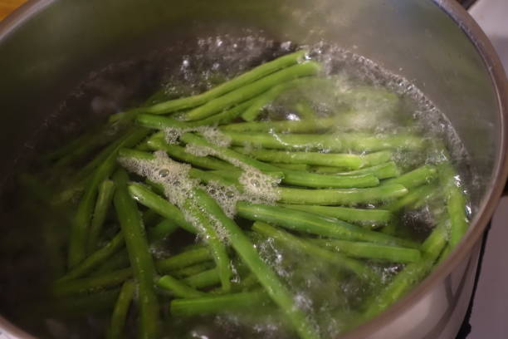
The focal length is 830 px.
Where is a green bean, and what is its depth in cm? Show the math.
Location: (326, 140)
Endpoints: (223, 132), (422, 144)
Size in the image = sqrt((422 - 223)**2 + (144 - 132)**2) = 199 px
Physical size ~ 9.0 cm
Distance = focal length * physical size / size in the image = 830 * 9.0 / 199 = 37.5 cm
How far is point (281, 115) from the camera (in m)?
0.396
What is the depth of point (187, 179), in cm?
36.5
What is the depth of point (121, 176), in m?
0.369
